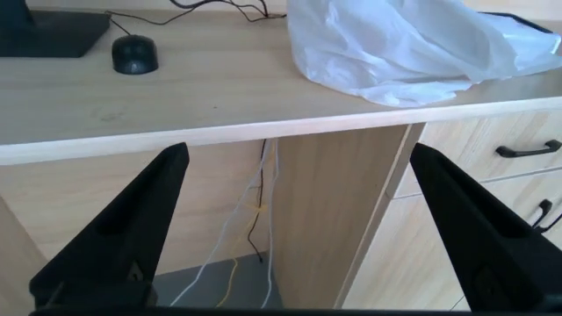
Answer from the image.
[INFO] measured depth of point (x=419, y=94): 12.8 inches
[INFO] point (x=311, y=99) distance from the bag at (x=404, y=44): 4.4 inches
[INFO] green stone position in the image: No green stone visible
[INFO] Euclidean point (x=474, y=235)–point (x=120, y=16): 25.2 inches
